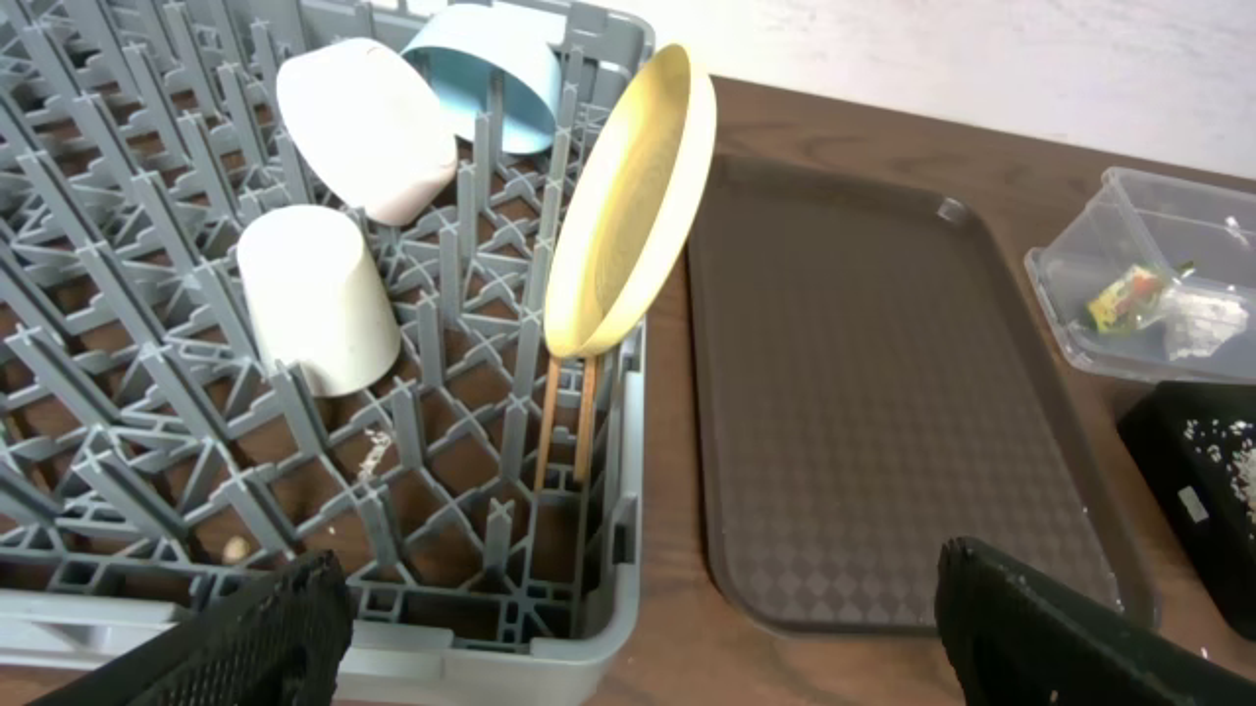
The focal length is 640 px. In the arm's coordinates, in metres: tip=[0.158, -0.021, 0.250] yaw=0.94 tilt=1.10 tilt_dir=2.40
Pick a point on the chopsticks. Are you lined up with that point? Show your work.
Chopsticks: at (585, 424)
Going straight down, the gripper lands: below the image
Gap right in the image ~ 0.025 m
Gap up in the image ~ 0.166 m
Image right, in the arm's axes = (cos(yaw), sin(yaw)) = (cos(0.94), sin(0.94)) = (0.590, 0.808)
Image up, in the arm's axes = (-sin(yaw), cos(yaw)) = (-0.808, 0.590)
Move = gap right * image right + gap up * image up = 0.025 * (0.590, 0.808) + 0.166 * (-0.808, 0.590) = (-0.119, 0.118) m
Target = tip + move = (0.158, -0.021) + (-0.119, 0.118) = (0.039, 0.097) m
Length of the move = sqrt((-0.119)**2 + 0.118**2) = 0.168 m
Lined up (within 0.02 m)? 0.168 >= 0.02, so no
